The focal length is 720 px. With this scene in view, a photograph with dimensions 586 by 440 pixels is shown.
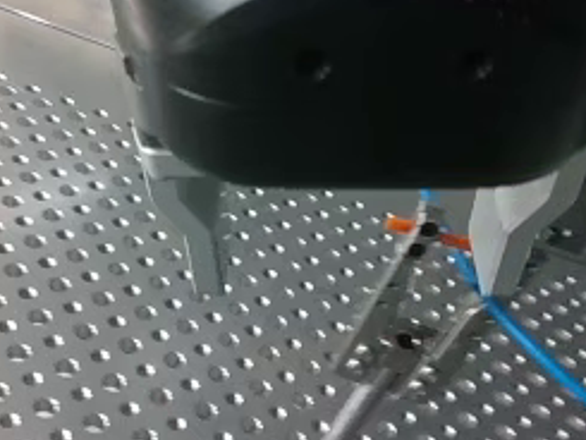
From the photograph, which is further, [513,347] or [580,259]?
[580,259]

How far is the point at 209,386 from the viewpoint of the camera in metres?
0.312

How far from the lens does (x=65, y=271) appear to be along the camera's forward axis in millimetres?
334

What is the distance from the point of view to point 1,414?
0.905ft

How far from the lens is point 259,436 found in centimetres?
30.2

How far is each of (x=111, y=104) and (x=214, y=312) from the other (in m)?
0.160

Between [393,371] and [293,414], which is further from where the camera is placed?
[293,414]

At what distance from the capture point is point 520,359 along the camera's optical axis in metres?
0.383

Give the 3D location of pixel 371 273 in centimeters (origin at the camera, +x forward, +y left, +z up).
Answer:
(39.5, -4.3, -2.9)

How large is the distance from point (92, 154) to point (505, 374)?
0.248 metres

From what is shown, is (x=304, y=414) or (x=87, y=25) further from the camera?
(x=87, y=25)

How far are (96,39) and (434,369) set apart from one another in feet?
1.173

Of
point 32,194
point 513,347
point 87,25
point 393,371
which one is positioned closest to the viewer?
point 393,371

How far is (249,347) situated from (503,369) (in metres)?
0.139

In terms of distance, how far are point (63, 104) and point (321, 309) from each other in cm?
19.1

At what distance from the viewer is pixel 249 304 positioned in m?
0.353

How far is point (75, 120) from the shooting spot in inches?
16.23

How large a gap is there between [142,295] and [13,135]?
0.123 metres

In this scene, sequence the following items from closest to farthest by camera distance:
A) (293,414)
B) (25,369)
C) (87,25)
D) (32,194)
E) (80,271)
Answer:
(25,369) < (293,414) < (80,271) < (32,194) < (87,25)

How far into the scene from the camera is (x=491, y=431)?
1.122ft

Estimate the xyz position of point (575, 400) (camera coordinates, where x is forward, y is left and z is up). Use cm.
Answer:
(37.3, -14.6, -9.3)

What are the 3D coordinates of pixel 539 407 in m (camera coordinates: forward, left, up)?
(0.364, -0.124, -0.095)

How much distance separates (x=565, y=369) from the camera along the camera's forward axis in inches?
15.12
